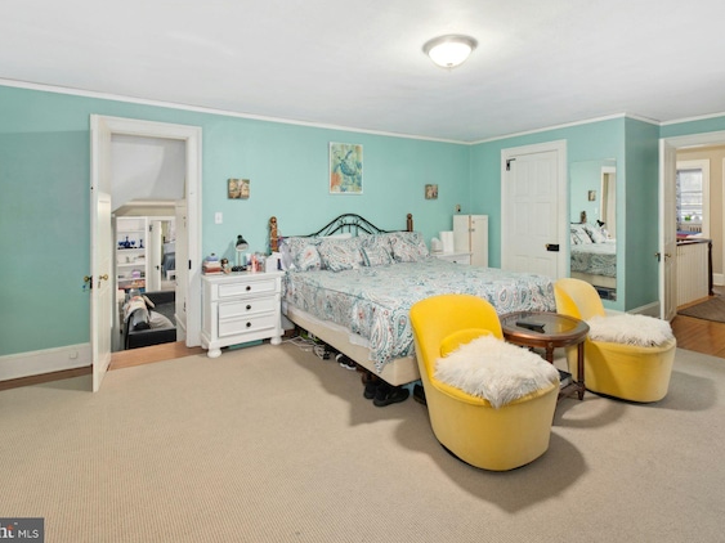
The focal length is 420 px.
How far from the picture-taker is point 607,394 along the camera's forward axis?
3.12m

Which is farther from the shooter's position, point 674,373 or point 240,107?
point 240,107

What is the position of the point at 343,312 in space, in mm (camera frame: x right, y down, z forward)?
(-160, 338, 3533)

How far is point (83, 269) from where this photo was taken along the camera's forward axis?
3986 millimetres

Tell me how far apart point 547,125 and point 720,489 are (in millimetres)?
4500

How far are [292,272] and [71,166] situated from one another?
7.41 ft

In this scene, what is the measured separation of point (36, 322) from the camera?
12.6 ft

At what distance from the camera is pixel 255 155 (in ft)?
15.9

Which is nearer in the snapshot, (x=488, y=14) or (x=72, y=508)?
(x=72, y=508)

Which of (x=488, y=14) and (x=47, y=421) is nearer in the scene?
(x=488, y=14)

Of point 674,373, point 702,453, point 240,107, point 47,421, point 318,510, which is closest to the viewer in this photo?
point 318,510

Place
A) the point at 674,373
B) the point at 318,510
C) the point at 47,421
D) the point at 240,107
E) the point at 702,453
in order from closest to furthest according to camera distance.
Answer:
the point at 318,510
the point at 702,453
the point at 47,421
the point at 674,373
the point at 240,107

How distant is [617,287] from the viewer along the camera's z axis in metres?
5.09

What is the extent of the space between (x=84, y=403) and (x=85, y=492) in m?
1.28

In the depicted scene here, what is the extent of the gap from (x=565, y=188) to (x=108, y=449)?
5.49 metres

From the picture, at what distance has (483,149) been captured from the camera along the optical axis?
650 cm

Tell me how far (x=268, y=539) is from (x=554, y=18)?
314 centimetres

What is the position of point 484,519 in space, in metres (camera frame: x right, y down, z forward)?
(0.55, 1.12, 1.91)

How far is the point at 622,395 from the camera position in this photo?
303 cm

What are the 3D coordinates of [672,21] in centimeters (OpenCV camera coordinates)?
(188, -152, 255)

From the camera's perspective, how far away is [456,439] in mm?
2315

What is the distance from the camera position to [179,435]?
2.72m

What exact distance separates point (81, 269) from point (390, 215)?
370 cm
